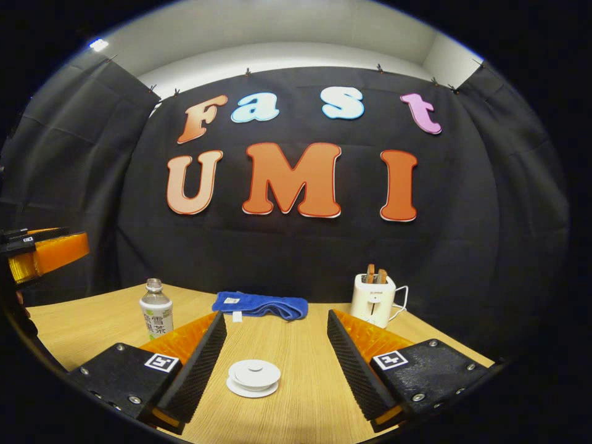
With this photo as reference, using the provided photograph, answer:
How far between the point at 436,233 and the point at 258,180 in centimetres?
72.7

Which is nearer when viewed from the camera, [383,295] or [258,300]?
[383,295]

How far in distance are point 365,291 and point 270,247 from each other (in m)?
0.386

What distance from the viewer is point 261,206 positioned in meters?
0.721

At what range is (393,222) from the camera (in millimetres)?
649

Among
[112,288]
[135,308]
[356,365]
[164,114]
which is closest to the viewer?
[356,365]

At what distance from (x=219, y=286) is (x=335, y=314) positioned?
0.716 metres

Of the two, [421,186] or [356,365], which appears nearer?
[356,365]

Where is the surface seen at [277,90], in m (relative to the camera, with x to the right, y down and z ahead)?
(-0.068, -0.733, 0.758)

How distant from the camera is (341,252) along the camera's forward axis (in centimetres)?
68.7

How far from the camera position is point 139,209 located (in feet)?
2.551

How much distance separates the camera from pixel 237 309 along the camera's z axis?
582mm

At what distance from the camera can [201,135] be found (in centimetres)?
77.9

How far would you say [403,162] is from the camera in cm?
63.4

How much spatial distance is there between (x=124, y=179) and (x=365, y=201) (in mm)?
1256

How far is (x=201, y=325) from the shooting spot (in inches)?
4.30

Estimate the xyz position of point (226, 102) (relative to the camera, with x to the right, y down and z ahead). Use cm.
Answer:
(-33.0, -69.8, 78.4)

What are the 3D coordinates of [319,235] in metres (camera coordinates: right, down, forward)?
(0.083, 0.053, 0.696)

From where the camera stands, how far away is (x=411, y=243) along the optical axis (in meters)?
0.634

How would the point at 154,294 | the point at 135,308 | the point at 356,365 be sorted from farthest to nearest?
the point at 135,308 > the point at 154,294 > the point at 356,365

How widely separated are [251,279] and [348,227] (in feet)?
1.404

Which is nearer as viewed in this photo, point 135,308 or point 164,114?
point 135,308

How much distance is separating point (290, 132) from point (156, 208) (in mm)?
722
